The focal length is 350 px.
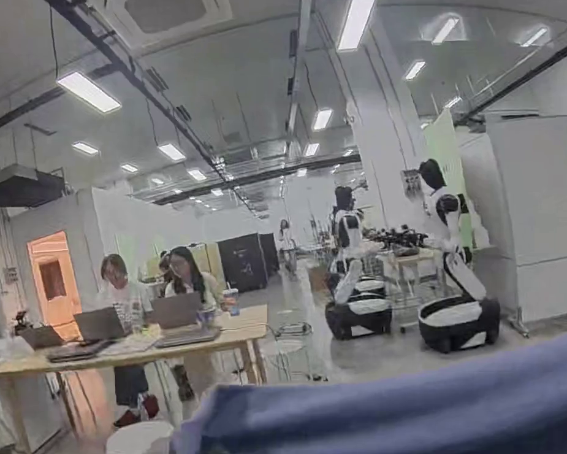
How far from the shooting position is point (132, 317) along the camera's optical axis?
2.01 meters

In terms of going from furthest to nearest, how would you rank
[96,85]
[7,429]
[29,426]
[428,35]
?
[428,35] > [96,85] > [29,426] > [7,429]

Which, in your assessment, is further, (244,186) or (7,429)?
(244,186)

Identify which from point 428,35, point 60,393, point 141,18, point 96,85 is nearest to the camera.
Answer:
point 60,393

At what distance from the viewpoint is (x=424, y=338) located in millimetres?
2846

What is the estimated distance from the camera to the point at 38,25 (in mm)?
3582

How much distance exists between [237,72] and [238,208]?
3.19 metres

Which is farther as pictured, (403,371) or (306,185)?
(306,185)

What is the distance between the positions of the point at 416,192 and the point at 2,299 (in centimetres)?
793.4

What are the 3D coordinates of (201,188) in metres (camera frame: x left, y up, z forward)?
(1.963, 0.965, 8.400)

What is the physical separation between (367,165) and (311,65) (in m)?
2.58

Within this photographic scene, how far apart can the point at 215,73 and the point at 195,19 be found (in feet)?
14.70

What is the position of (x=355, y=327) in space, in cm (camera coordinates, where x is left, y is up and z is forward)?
(-77.7, -99.7, 350.6)

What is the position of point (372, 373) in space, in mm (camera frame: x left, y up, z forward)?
(-749, -1092, 2552)

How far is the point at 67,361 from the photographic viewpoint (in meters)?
1.50

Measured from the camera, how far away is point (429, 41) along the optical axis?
21.666ft

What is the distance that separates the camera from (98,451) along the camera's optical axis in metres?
1.70

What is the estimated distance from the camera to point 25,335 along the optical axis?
5.917ft

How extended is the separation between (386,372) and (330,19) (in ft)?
18.98

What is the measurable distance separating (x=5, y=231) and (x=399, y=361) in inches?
300.19

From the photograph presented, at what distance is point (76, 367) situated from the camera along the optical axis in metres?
1.51

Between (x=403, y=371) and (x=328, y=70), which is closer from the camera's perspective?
(x=403, y=371)

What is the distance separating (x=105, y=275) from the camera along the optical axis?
2.32 m
